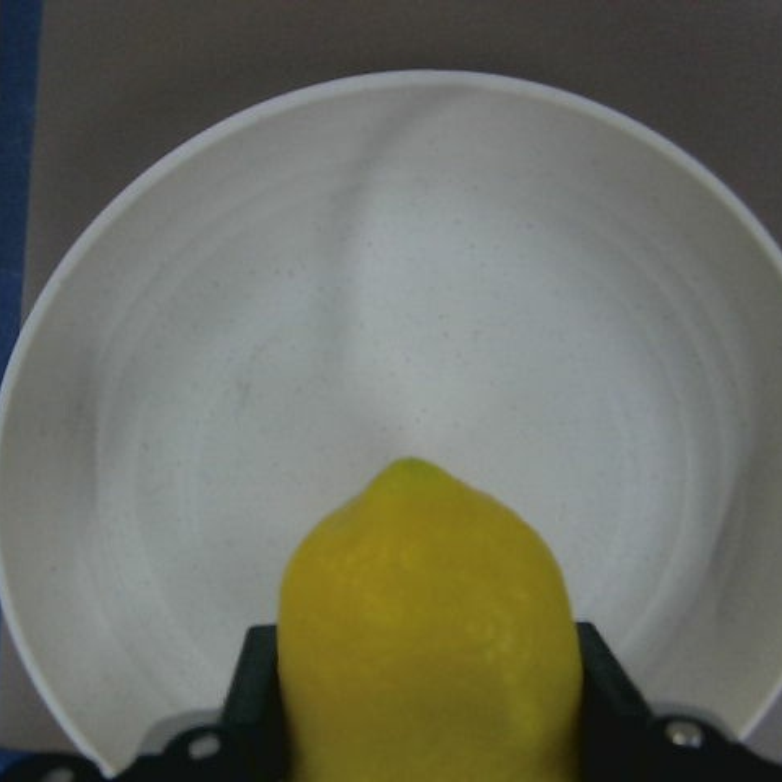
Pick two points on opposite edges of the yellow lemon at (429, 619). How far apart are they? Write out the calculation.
Actual size ≈ 5.3 cm
Edges: (279, 619), (572, 619)
Size in the image = 572 - 279 = 293 px
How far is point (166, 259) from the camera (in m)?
0.17
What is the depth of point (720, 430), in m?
0.19
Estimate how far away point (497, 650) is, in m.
0.12
